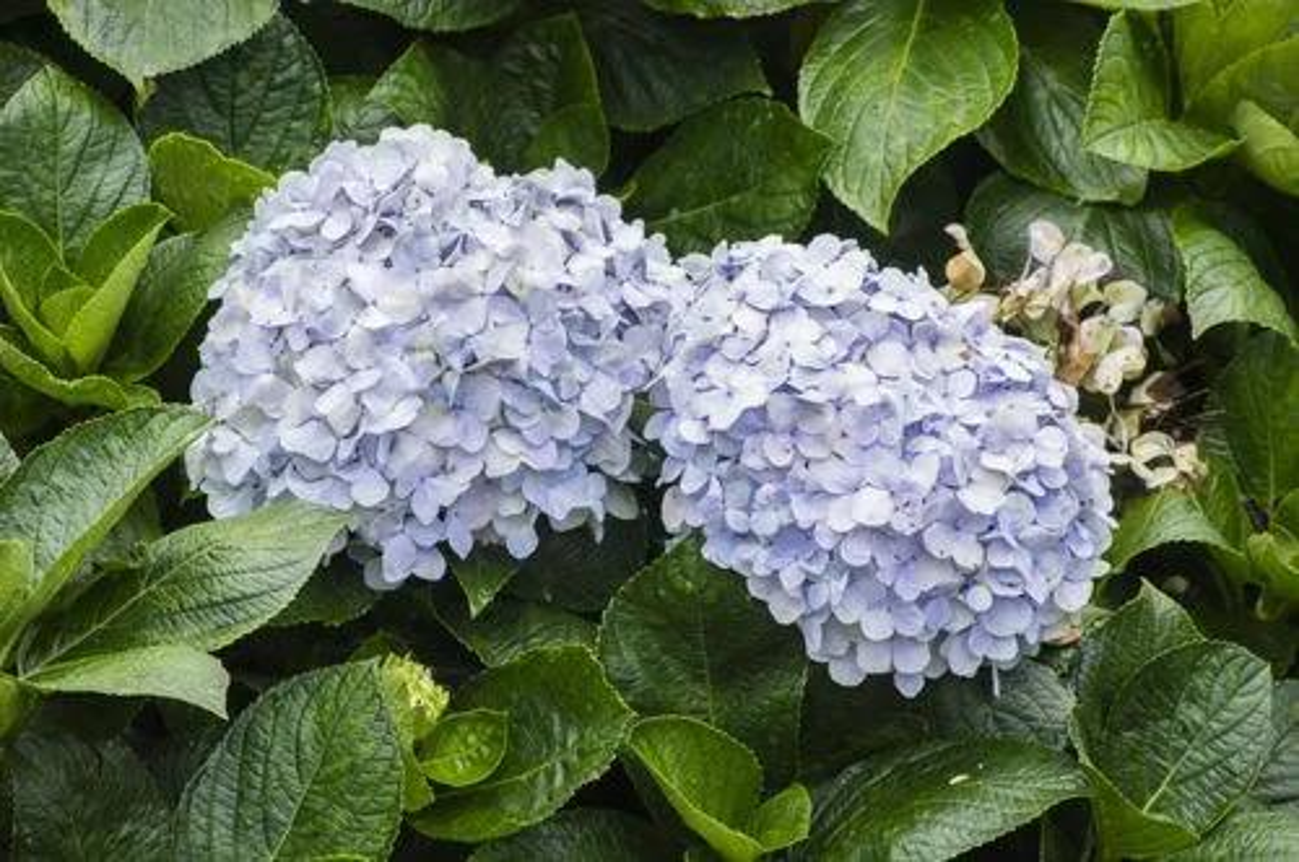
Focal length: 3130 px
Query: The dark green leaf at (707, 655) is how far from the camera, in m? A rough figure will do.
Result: I'd estimate 1.22 metres.
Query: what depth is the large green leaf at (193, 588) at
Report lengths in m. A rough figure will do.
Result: Its depth is about 1.15 metres.
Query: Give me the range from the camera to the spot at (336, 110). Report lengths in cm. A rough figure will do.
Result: Maybe 143 centimetres.
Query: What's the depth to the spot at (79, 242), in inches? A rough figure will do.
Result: 53 inches.
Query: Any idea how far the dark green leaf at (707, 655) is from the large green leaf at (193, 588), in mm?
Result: ~204 millimetres
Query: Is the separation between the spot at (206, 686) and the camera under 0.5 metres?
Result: No.
